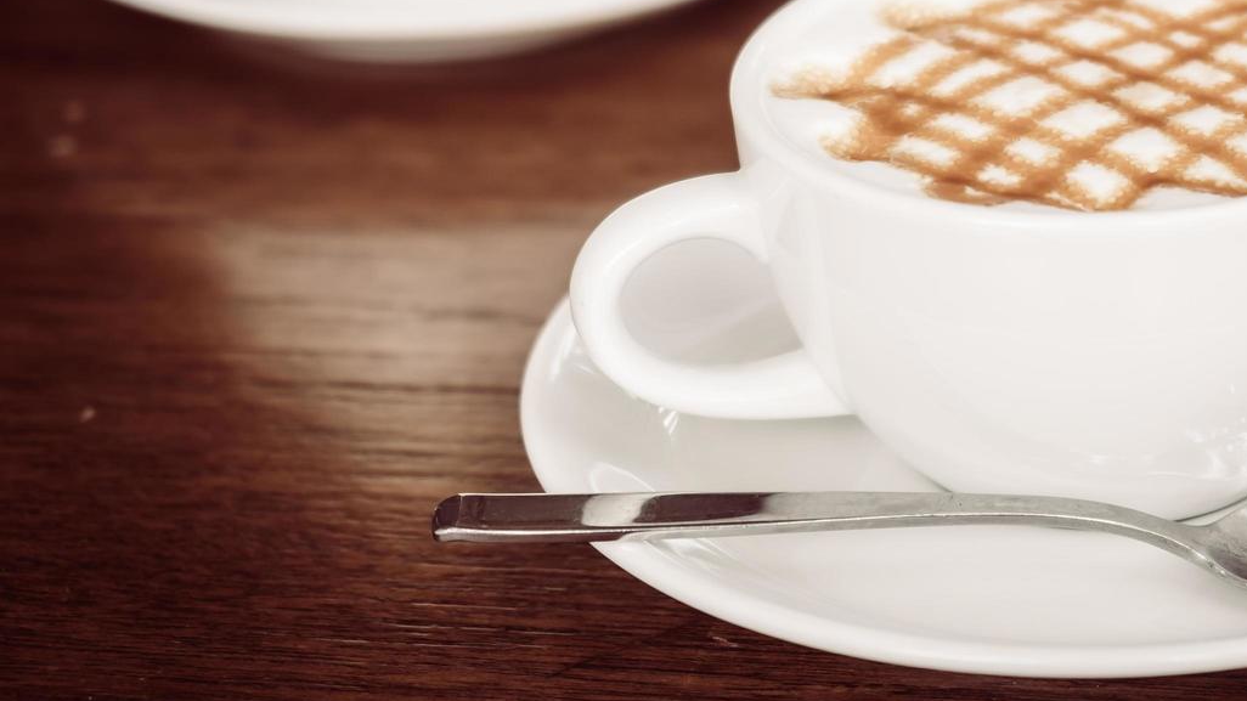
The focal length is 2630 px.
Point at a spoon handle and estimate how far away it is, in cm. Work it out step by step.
Pixel: (767, 514)
Edges: (434, 514), (1185, 530)
Size in pixels = √((1185 − 434)² + (530 − 514)²) = 751 px
True size ≈ 9.6 cm
Distance = focal length × true size ÷ size in pixels = 2630 × 9.6 ÷ 751 = 33.6 cm
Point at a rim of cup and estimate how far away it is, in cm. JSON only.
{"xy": [1126, 218], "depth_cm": 32.2}
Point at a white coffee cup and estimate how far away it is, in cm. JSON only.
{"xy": [1056, 292], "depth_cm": 32.8}
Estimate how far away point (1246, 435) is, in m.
0.35
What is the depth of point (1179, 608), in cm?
33.4
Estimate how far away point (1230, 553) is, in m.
0.34
